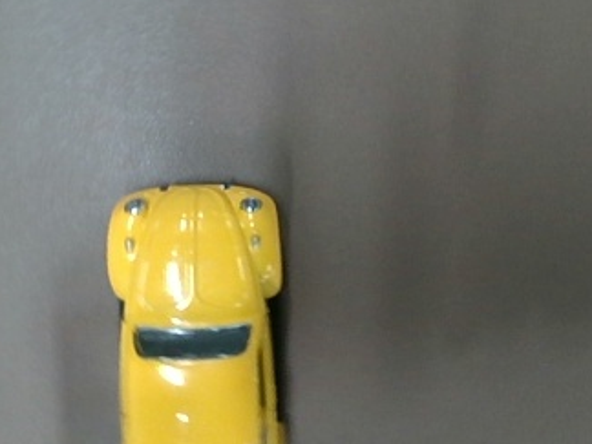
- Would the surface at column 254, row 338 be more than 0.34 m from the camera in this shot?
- Nope.
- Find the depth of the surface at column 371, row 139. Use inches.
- 8.1 in.
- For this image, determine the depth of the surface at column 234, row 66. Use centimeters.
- 19.9 cm.
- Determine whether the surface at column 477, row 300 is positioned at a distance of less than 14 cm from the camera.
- Nope.
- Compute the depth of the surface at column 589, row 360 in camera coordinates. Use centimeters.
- 21.7 cm.
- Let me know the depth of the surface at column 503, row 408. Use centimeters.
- 21.8 cm.
